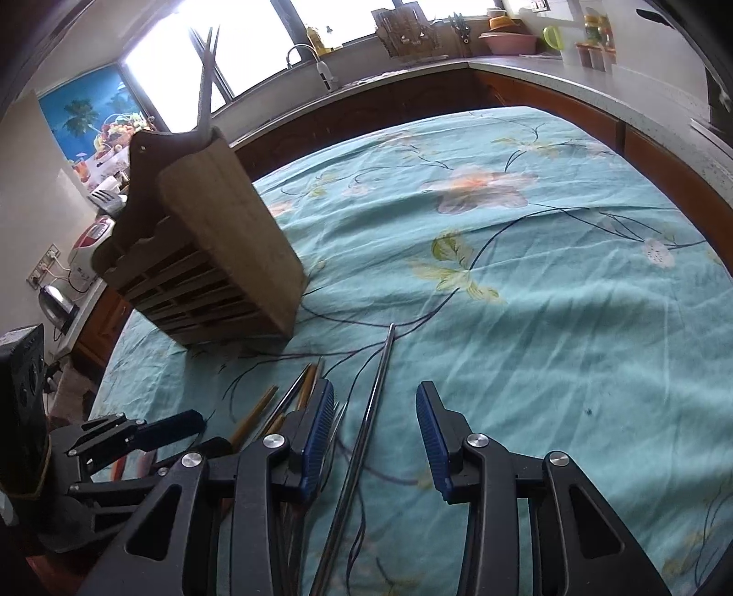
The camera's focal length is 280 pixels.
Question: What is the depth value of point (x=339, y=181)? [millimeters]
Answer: Looking through the camera, point (x=339, y=181) is about 323 millimeters away.

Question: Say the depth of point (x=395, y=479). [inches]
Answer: Seen from the camera, point (x=395, y=479) lies at a depth of 4.4 inches.

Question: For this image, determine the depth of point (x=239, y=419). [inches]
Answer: Relative to the camera, point (x=239, y=419) sits at a depth of 6.4 inches.

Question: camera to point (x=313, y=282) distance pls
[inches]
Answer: Along the camera's viewing axis, point (x=313, y=282) is 8.5 inches out.

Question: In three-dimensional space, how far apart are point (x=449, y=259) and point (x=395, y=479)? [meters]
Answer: Taking depth into account, point (x=449, y=259) and point (x=395, y=479) are 0.135 meters apart.

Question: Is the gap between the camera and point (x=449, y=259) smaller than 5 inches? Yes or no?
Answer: no

